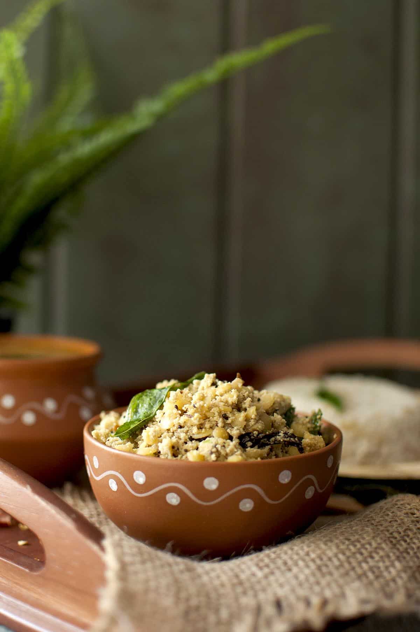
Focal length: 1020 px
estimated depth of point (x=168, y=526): 47.9cm
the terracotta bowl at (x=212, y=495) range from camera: 46.8cm
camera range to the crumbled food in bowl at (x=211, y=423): 49.0cm
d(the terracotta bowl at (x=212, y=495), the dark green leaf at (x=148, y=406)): 6.5cm
